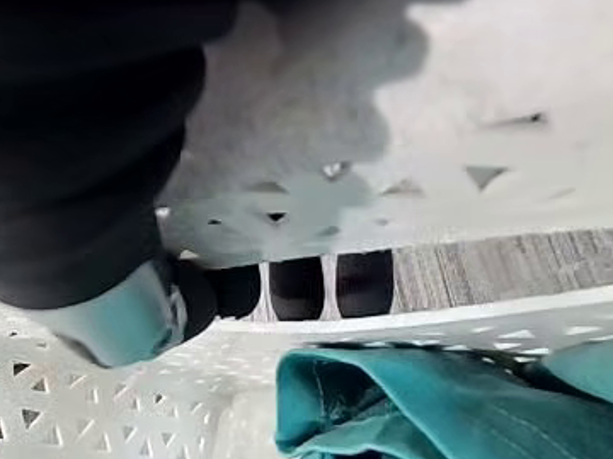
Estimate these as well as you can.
- What's the spatial distance between the spot at pixel (183, 276) and the spot at pixel (455, 97) (centimetres)? Roughly is fine.
- Approx. 7 centimetres
- What is the Euclidean distance between the spot at pixel (121, 225) and the spot at pixel (58, 434) (centimetres)? Roughly is fine.
- Approx. 17 centimetres
- In this picture, how far from the camera is the spot at pixel (193, 145) (centimetres)? Roughly is fine.
- Approx. 8 centimetres
- Please report the distance between the lens and the spot at pixel (183, 276). Answer in centimetres. Roughly is fine.
- Approx. 11 centimetres
- Quick one: depth of the spot at pixel (455, 97) (centimetres)? Roughly is fine.
- Approx. 6 centimetres
- how far the spot at pixel (542, 216) from the spot at pixel (193, 145)
Answer in centimetres. Roughly is fine.
- Approx. 6 centimetres
- Need depth of the spot at pixel (58, 434) from the camera. Answer in centimetres. Roughly is fine.
- Approx. 21 centimetres
- I want to know how far the spot at pixel (542, 216) is from the camera. Answer in centimetres. Roughly is fine.
- Approx. 8 centimetres
